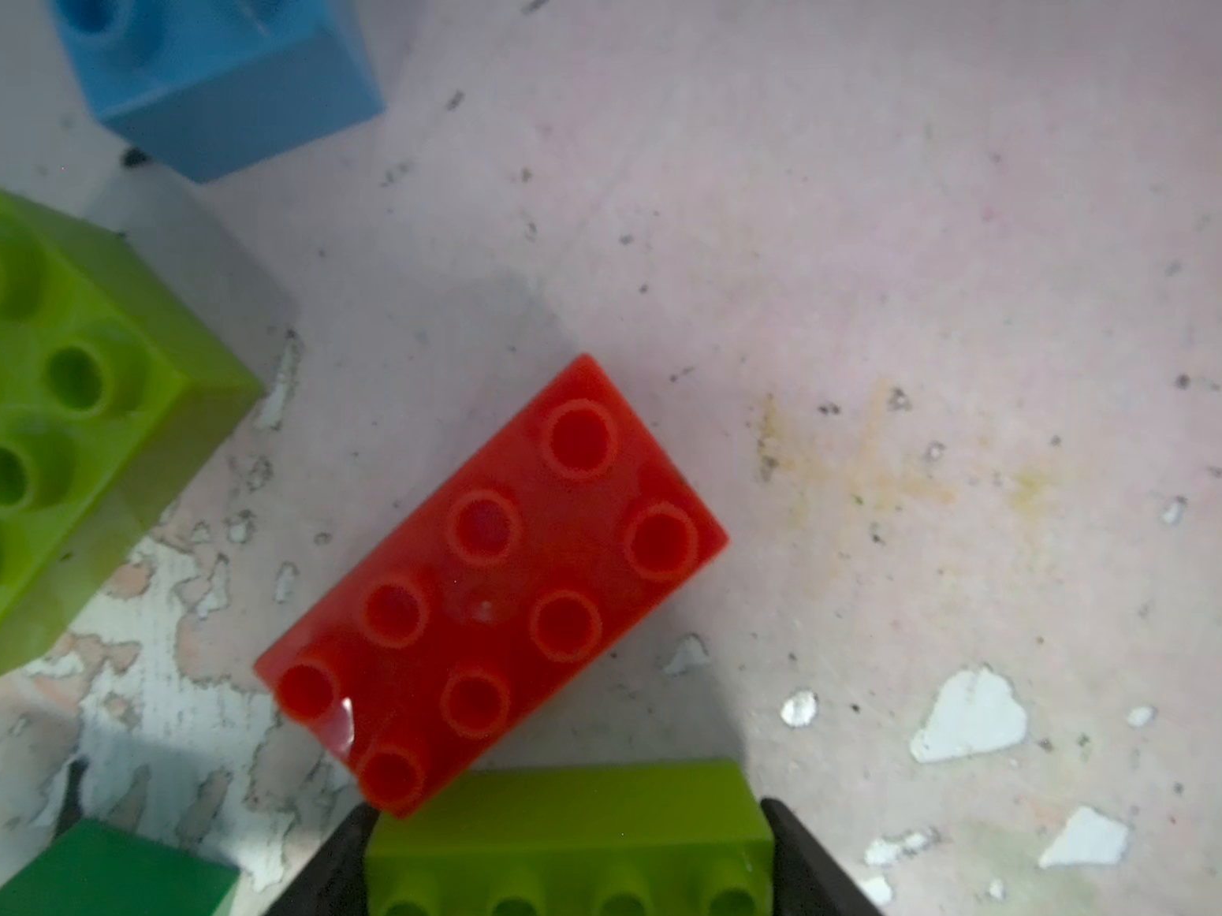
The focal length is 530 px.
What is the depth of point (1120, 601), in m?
0.092
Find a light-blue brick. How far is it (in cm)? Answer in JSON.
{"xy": [221, 72], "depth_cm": 6.2}
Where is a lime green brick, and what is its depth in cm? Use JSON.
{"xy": [568, 869], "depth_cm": 7.7}
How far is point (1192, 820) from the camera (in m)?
0.099
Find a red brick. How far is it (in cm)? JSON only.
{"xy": [493, 589], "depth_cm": 7.1}
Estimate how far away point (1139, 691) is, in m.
0.095
